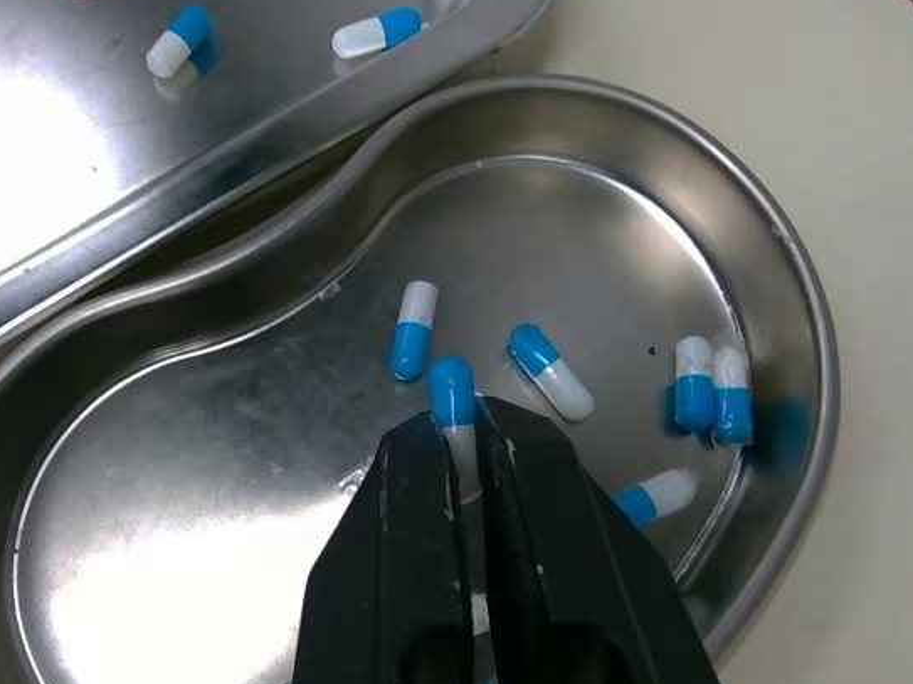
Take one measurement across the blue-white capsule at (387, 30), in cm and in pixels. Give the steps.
True size ≈ 2.3 cm
Opposite edges: (333, 48), (421, 19)
Size in pixels = sqrt((421 - 333)^2 + (48 - 19)^2) = 93 px
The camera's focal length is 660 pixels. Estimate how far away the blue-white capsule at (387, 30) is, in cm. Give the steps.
Depth = focal length * true size / size in pixels = 660 * 2.3 / 93 = 16.3 cm
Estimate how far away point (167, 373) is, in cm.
13.4
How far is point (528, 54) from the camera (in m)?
0.165
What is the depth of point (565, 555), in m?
0.064
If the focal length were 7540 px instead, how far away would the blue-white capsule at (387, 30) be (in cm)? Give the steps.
Depth = focal length * true size / size in pixels = 7540 * 2.3 / 93 = 186.5 cm
